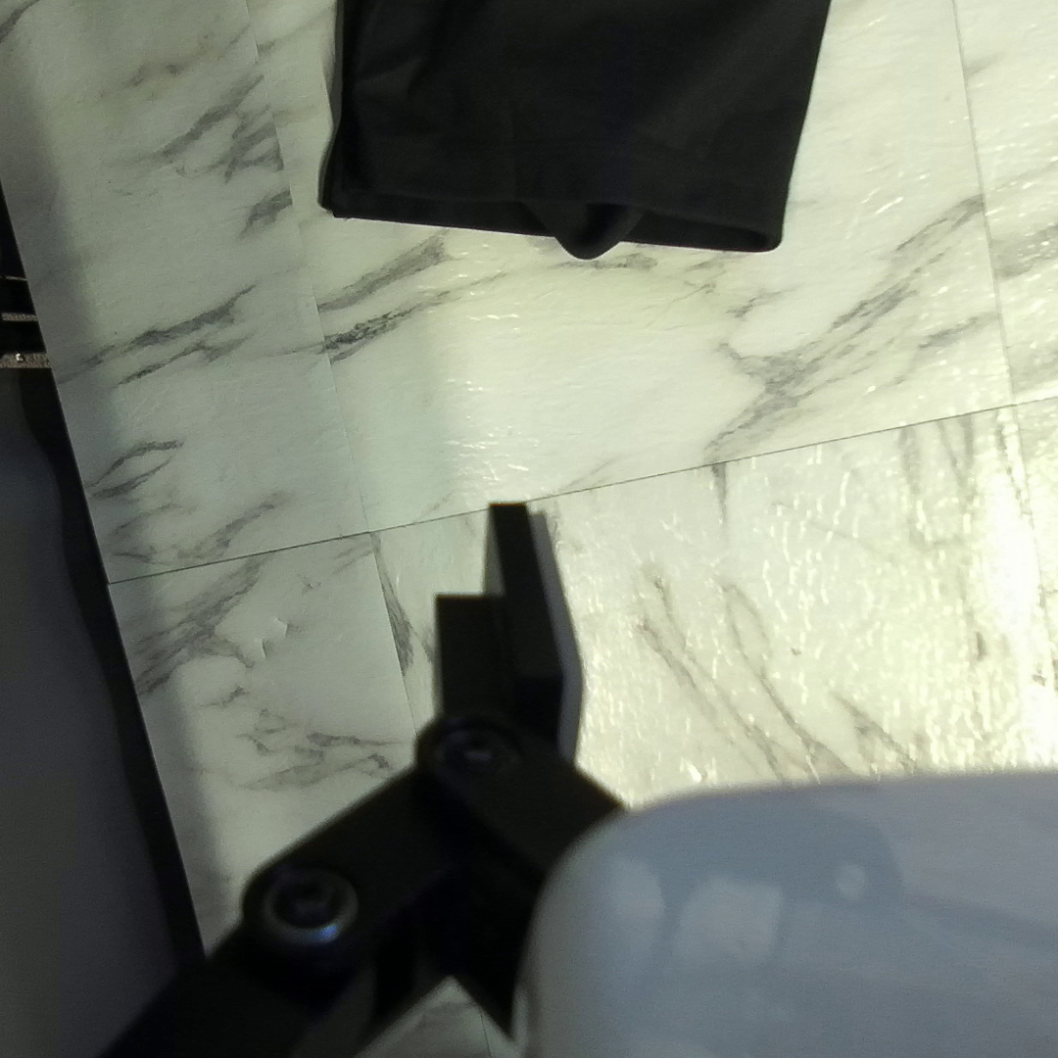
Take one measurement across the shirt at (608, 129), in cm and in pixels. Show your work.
Actual span: about 21.6 cm
Edges: (334, 129), (801, 129)
Span in the image = 801 - 334 = 467 px
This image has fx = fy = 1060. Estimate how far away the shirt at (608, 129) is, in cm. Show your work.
Depth = focal length * actual span / span in the image = 1060 * 21.6 / 467 = 49.0 cm
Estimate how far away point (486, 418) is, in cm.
53.0
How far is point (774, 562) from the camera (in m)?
0.511
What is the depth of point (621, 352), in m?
0.510
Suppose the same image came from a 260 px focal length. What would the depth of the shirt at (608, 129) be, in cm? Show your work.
Depth = focal length * actual span / span in the image = 260 * 21.6 / 467 = 12.0 cm
